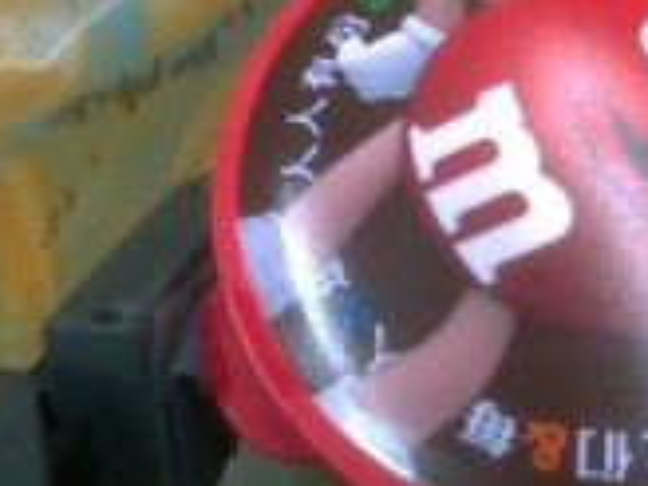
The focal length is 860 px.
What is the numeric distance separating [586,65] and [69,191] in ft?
0.289

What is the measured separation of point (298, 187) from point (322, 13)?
16mm

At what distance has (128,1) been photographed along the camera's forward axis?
0.109 metres

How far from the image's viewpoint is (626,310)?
2.31 inches

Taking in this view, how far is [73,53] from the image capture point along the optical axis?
108 millimetres

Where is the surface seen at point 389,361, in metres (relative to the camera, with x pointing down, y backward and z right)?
(0.008, -0.061, 0.005)

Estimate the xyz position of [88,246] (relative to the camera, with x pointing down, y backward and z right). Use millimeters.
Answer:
(0, -140, -35)

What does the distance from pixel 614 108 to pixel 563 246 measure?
0.012 metres

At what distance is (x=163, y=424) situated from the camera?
70 mm

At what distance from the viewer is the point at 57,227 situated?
0.133 m

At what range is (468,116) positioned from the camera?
0.213 feet

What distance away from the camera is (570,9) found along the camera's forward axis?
67 mm

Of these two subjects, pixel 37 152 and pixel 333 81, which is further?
pixel 37 152

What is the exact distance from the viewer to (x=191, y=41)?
0.429 feet

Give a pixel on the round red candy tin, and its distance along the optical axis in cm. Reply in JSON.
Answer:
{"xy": [606, 223], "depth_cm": 6.0}
